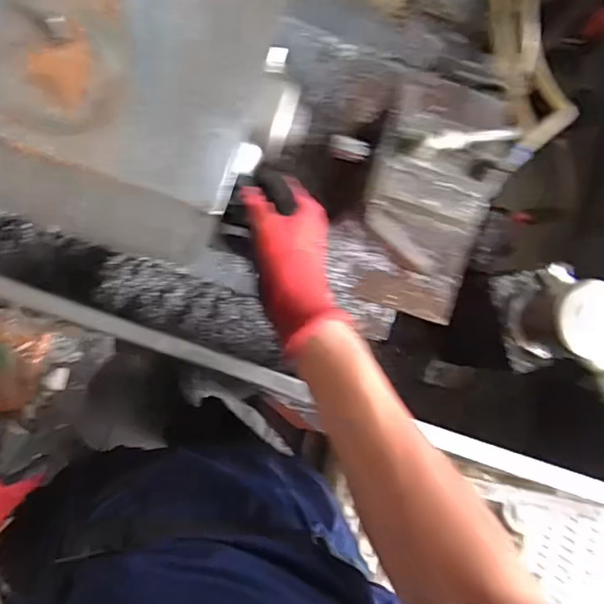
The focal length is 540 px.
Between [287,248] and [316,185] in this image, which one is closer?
[287,248]

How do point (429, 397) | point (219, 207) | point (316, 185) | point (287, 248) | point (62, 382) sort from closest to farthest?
point (219, 207) < point (287, 248) < point (62, 382) < point (316, 185) < point (429, 397)

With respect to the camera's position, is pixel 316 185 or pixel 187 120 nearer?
pixel 187 120

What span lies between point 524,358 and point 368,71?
34.9cm

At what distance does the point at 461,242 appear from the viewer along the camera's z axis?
0.598 m

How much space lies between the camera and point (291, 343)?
0.404 m

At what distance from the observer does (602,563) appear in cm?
81.0

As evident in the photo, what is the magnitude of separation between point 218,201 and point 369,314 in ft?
0.973

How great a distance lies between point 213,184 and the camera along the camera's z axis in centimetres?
37.4

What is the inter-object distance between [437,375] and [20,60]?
2.097ft

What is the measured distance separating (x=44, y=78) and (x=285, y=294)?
223mm

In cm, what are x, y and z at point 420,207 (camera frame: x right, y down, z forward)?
(9.5, -8.0, 47.5)

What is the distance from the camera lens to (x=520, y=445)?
0.719m

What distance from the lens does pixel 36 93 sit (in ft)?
1.070

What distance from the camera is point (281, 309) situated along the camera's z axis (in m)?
0.417

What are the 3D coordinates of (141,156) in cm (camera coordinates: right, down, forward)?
(-11.3, -10.1, 36.0)

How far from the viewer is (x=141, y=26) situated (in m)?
0.331

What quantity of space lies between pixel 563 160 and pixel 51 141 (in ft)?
2.206

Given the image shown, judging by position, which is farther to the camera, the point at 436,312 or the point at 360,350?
the point at 436,312

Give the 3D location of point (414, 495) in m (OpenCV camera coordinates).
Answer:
(0.071, 0.127, 0.369)

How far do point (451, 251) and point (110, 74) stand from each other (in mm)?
394

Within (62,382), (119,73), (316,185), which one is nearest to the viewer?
(119,73)

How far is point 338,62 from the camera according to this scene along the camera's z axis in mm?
568
